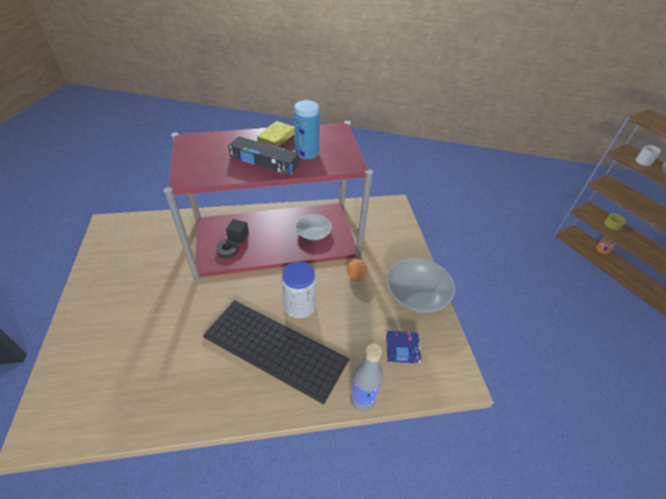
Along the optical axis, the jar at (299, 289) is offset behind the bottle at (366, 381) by 183 millimeters.
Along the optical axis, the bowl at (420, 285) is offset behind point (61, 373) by 223 millimeters.
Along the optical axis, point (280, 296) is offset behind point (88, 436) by 272 millimeters.
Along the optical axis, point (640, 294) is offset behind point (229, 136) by 1197 millimeters.
